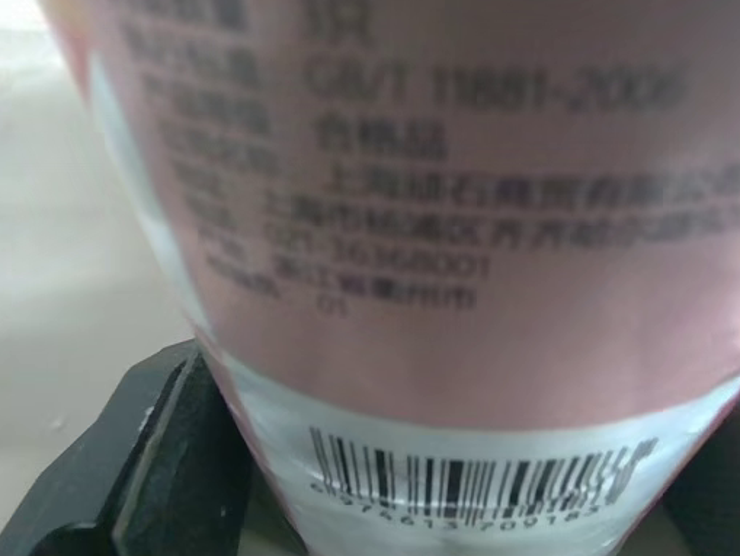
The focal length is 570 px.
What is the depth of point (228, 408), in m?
0.066
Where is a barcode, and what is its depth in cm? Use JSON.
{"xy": [465, 491], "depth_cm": 5.4}
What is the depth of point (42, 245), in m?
0.116
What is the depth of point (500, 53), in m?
0.032
